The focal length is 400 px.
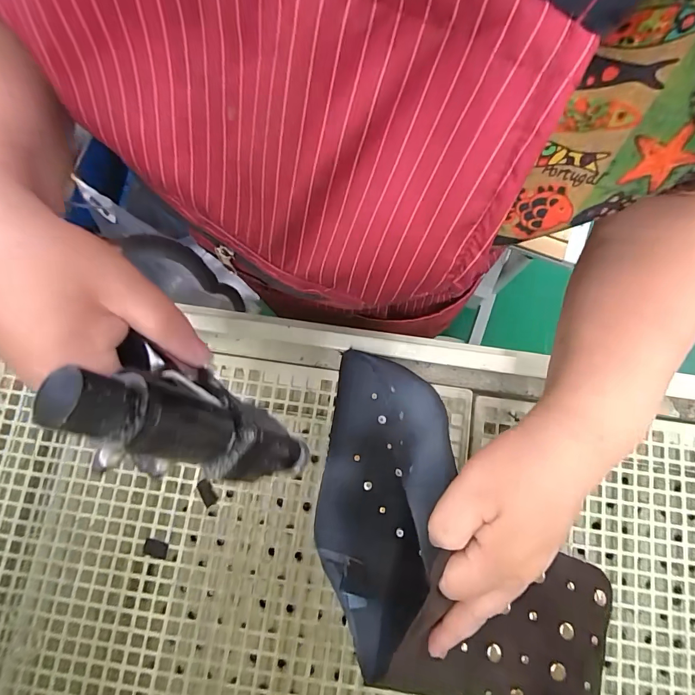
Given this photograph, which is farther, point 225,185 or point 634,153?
point 225,185

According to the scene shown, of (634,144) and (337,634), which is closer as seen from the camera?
(634,144)

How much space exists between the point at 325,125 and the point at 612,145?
102 mm

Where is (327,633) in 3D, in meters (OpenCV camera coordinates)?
(-0.021, 0.299, 0.415)

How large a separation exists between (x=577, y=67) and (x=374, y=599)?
1.188 ft

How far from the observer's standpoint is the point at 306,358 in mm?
373

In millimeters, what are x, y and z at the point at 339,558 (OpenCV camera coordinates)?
(-7, 177, 332)

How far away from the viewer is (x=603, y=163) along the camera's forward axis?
0.468 feet

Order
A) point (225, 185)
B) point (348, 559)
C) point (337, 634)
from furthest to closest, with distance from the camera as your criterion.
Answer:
point (337, 634), point (348, 559), point (225, 185)

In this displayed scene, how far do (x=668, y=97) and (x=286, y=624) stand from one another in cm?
50.1

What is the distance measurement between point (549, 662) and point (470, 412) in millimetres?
183

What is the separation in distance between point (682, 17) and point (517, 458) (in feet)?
0.59

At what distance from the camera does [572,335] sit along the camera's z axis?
9.21 inches

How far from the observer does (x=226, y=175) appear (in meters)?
0.19

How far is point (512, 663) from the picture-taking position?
0.900ft

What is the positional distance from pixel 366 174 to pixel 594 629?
34.7cm

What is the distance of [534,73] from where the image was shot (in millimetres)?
116

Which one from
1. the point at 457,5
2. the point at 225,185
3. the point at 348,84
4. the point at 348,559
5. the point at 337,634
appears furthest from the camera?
the point at 337,634

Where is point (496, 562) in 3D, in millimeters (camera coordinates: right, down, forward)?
(76, 109, 203)

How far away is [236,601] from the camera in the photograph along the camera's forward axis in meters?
0.43

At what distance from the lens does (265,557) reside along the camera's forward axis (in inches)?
17.04

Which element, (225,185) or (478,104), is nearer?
(478,104)

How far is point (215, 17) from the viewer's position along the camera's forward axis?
0.14 metres
